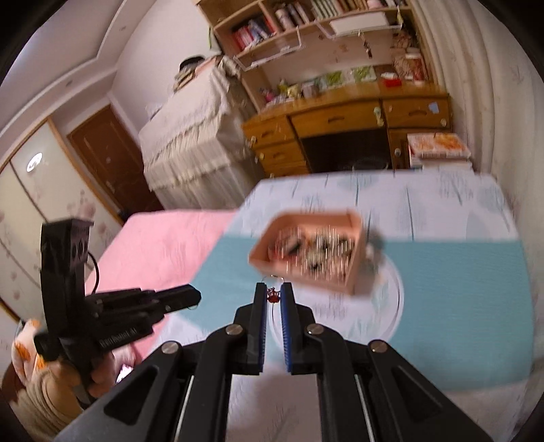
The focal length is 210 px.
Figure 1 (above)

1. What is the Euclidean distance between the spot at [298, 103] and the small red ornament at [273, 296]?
roughly 1207 millimetres
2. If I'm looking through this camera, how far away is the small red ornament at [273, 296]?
roughly 129 millimetres
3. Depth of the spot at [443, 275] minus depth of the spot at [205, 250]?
roughly -525 millimetres
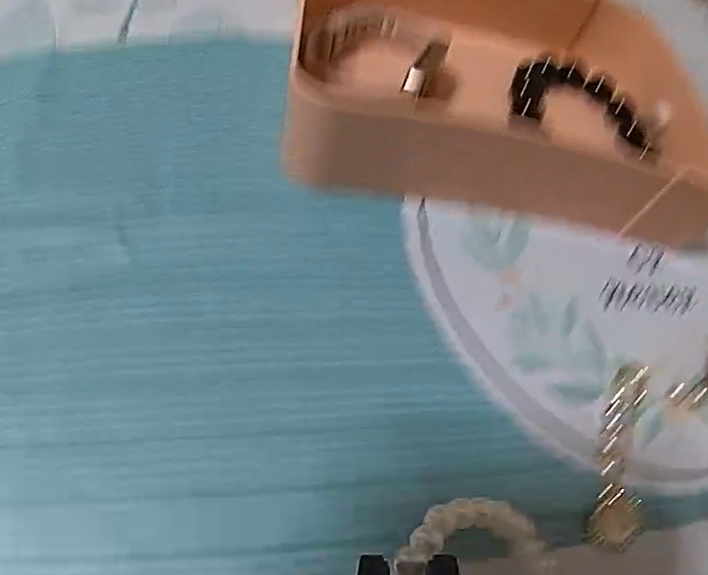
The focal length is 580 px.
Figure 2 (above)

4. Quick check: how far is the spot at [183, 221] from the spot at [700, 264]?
roughly 222 millimetres
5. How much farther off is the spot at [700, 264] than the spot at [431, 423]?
roughly 63 millimetres
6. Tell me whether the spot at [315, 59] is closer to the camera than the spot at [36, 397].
no
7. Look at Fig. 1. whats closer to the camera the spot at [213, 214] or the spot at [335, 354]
the spot at [335, 354]
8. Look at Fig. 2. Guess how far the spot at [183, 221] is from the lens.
roughly 195 millimetres
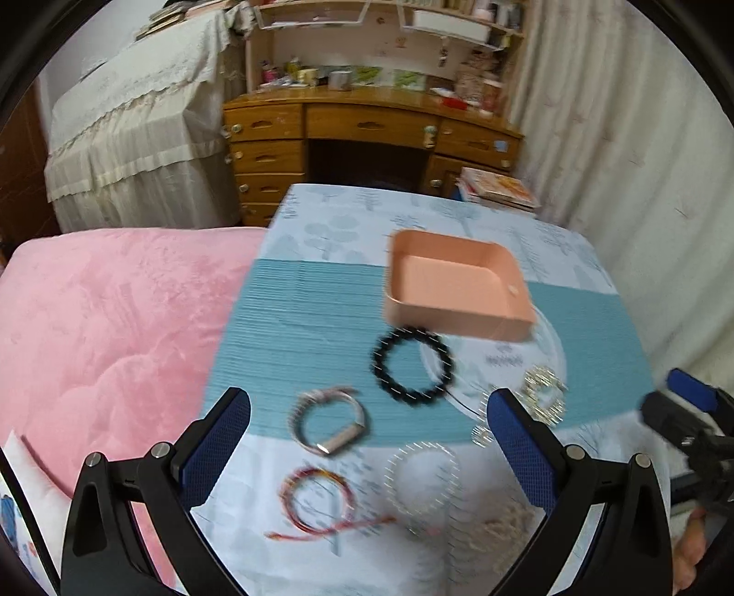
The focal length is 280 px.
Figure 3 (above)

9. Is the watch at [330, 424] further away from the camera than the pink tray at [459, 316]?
no
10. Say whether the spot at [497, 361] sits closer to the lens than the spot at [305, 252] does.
yes
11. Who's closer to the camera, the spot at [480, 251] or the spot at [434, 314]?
the spot at [434, 314]
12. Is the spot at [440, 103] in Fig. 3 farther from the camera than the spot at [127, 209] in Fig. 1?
no
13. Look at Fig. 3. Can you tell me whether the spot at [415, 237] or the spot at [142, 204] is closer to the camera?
the spot at [415, 237]
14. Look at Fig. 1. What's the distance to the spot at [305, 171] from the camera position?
roughly 1243 millimetres
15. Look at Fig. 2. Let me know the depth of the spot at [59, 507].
roughly 141 millimetres
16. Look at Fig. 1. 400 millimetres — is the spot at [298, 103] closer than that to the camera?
no
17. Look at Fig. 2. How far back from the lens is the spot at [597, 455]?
roughly 177 millimetres
